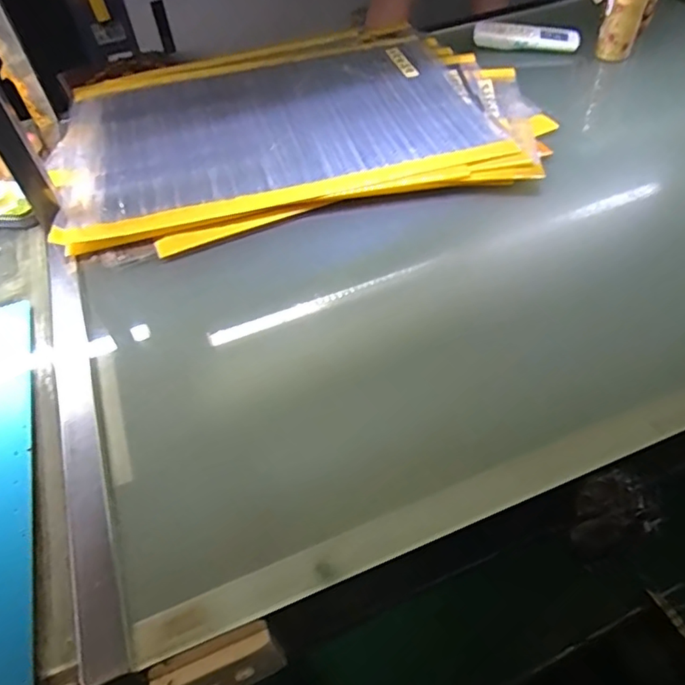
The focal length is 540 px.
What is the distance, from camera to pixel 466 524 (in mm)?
398

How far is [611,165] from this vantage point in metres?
0.936

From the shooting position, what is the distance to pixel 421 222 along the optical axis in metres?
0.657

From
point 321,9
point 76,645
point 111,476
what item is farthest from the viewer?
point 321,9

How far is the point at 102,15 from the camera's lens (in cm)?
146.6

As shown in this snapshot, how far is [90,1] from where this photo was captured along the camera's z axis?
4.642 feet

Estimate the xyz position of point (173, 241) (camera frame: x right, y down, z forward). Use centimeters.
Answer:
(-19.0, -11.4, 60.9)

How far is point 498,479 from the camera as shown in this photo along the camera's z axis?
416mm

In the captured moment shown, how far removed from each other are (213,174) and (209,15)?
1178 millimetres

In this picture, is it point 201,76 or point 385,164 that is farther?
point 201,76

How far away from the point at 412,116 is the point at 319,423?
0.470 meters

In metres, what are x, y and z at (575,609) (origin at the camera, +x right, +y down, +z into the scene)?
(0.388, 0.445, 0.904)

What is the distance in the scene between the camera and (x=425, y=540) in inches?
15.34

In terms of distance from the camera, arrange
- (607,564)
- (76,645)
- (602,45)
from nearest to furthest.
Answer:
(76,645) → (602,45) → (607,564)

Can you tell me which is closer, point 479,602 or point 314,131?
point 314,131

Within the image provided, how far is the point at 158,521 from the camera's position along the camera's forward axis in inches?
16.40

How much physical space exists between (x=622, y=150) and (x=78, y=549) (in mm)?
983

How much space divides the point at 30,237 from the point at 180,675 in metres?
0.496

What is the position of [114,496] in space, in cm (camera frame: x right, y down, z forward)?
(-17.8, 12.0, 42.4)

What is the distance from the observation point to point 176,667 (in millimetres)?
375

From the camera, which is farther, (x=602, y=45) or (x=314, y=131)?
(x=602, y=45)

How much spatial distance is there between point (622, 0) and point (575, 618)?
952 millimetres

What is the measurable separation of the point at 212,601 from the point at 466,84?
28.91 inches
